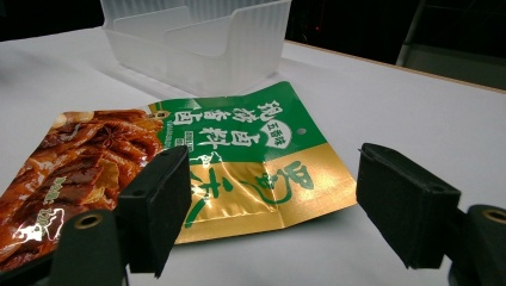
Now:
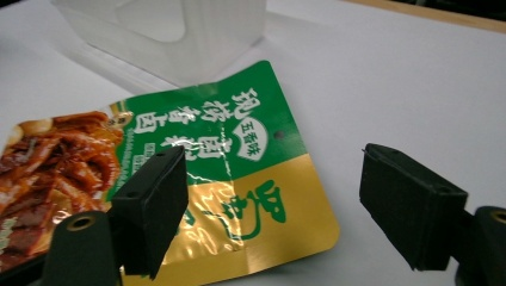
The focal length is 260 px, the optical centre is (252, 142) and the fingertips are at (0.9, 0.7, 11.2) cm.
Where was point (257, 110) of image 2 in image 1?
[280, 115]
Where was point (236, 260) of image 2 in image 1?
[272, 217]
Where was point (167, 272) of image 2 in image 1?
[209, 225]
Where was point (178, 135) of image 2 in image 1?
[213, 127]
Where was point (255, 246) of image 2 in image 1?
[288, 207]
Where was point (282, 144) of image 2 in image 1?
[304, 137]
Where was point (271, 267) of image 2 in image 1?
[303, 221]
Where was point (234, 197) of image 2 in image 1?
[265, 173]
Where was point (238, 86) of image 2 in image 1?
[262, 99]
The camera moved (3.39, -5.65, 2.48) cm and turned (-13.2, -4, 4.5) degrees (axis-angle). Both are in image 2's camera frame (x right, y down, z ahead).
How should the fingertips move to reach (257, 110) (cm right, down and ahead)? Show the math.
In image 1: (280, 115)
Lens distortion: small
Corrected for the turn = (280, 115) rotated by (13.2, 4, -4.5) degrees = (296, 48)
Disparity in y = 48 - 110 = -62 px
Pixels from centre = 48 - 142 = -94 px
Depth = (focal length · move down - pixels from centre · move ahead) / disparity = (260 · (-5.65) - (-94) · 2.48) / (-62) = (-1469 - (-233.12)) / (-62) = -1235.88 / (-62) = 19.9 cm
Right of the camera = (x - centre x) · depth / focal length = (257 - 252) · 19.9 / 260 = 0.4 cm
Down from the camera = (y - centre y) · depth / focal length = (110 - 142) · 19.9 / 260 = -2.4 cm
From the fingertips = (right, down, depth) - fingertips = (0.4, -2.4, 19.9) - (0.9, 0.7, 11.2) = (-0.5, -3.1, 8.7) cm
Between the fingers? no
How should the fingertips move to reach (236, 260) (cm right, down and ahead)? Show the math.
In image 1: (272, 217)
Lens distortion: small
Corrected for the turn = (272, 217) rotated by (13.2, 4, -4.5) degrees = (293, 153)
Disparity in y = 153 - 260 = -107 px
Pixels from centre = 153 - 142 = 11 px
Depth = (focal length · move down - pixels from centre · move ahead) / disparity = (260 · (-5.65) - 11 · 2.48) / (-107) = (-1469 - 27.28) / (-107) = -1496.28 / (-107) = 14.0 cm
Right of the camera = (x - centre x) · depth / focal length = (236 - 252) · 14.0 / 260 = -0.9 cm
Down from the camera = (y - centre y) · depth / focal length = (260 - 142) · 14.0 / 260 = 6.4 cm
From the fingertips = (right, down, depth) - fingertips = (-0.9, 6.4, 14.0) - (0.9, 0.7, 11.2) = (-1.8, 5.7, 2.8) cm
Between the fingers? no
